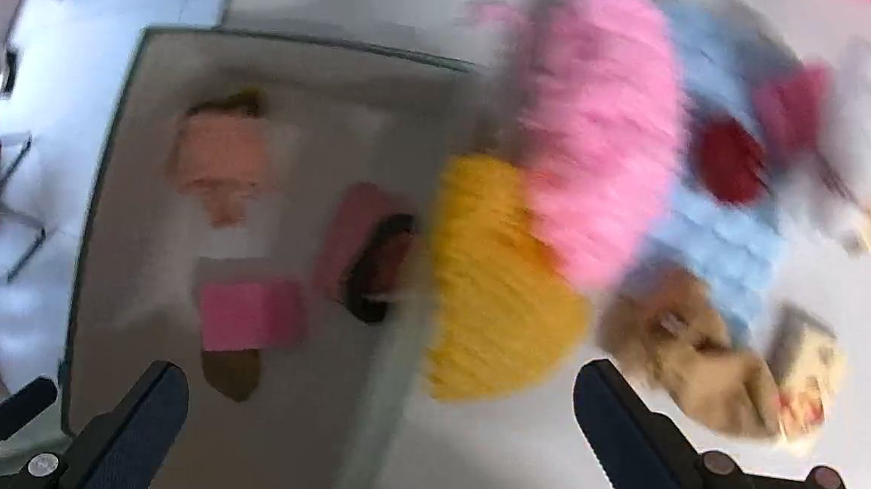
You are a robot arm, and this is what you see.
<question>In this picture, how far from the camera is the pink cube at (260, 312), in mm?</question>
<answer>Approx. 287 mm.</answer>
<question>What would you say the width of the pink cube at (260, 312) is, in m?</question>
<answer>Approx. 0.043 m.</answer>
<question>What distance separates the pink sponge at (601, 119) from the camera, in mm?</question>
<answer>Approx. 183 mm.</answer>
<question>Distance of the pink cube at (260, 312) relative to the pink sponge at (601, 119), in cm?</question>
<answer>Approx. 22.6 cm.</answer>
